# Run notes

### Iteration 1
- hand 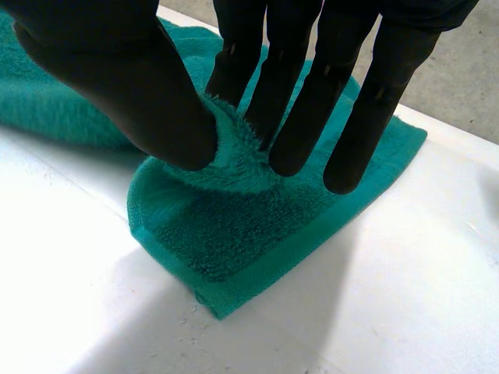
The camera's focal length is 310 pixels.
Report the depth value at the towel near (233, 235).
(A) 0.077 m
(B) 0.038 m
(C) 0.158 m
C

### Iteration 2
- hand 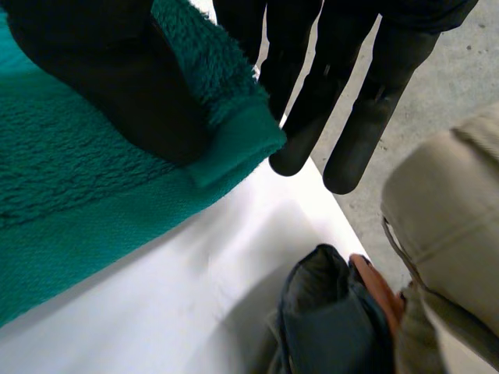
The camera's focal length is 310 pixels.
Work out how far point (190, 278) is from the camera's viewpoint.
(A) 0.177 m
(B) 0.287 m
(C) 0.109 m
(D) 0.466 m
A
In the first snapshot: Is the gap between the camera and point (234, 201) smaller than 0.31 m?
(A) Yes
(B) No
A

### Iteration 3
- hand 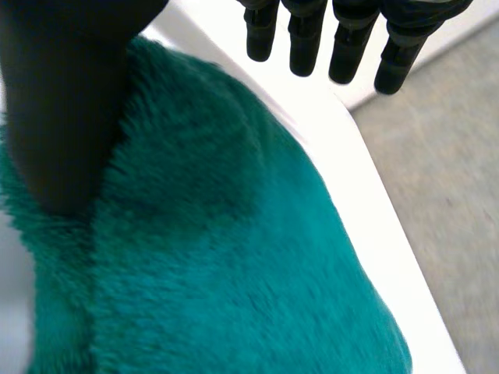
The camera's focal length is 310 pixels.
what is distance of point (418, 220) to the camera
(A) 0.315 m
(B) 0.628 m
B
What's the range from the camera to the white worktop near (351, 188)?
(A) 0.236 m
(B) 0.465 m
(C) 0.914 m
B
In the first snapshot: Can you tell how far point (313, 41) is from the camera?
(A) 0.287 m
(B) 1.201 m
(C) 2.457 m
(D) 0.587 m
D
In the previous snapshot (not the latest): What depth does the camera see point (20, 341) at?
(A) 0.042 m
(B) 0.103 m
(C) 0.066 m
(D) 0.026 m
B
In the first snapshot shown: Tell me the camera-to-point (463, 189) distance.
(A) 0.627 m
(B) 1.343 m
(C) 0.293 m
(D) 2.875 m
C
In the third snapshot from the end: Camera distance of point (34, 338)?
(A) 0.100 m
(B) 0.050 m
A
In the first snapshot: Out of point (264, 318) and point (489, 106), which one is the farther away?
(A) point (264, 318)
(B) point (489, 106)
B
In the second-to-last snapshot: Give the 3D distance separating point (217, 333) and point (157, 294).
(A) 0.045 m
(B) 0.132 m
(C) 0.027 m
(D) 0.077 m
A
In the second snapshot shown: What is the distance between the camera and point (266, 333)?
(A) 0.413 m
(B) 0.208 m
B
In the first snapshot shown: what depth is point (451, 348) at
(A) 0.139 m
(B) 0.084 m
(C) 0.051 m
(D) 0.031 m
A
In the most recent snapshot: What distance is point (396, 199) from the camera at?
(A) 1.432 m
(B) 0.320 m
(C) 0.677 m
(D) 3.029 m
C
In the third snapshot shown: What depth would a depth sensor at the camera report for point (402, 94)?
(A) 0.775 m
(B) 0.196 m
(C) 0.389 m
A
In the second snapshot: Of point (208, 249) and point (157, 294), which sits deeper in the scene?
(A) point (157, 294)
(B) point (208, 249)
B
